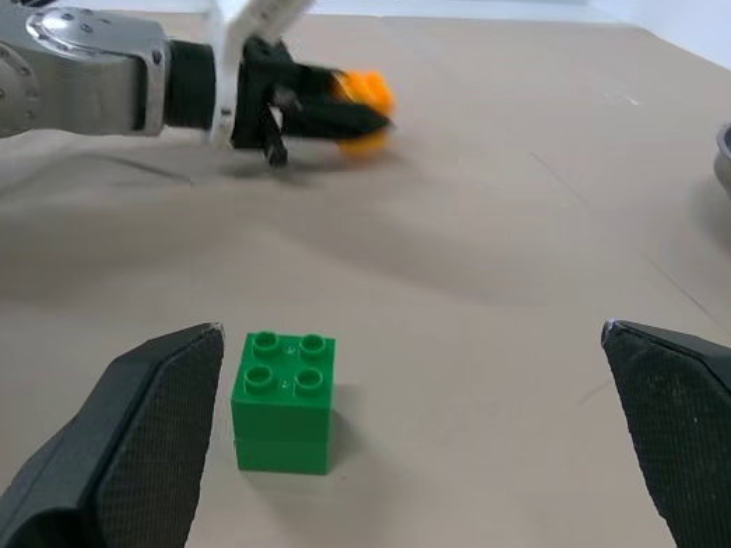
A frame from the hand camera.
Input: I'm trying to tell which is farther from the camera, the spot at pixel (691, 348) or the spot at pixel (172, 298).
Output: The spot at pixel (172, 298)
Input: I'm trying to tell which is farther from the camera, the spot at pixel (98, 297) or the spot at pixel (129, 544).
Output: The spot at pixel (98, 297)
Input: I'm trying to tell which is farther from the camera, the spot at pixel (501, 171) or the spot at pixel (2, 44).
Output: The spot at pixel (501, 171)
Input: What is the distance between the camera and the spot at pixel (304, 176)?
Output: 358 mm
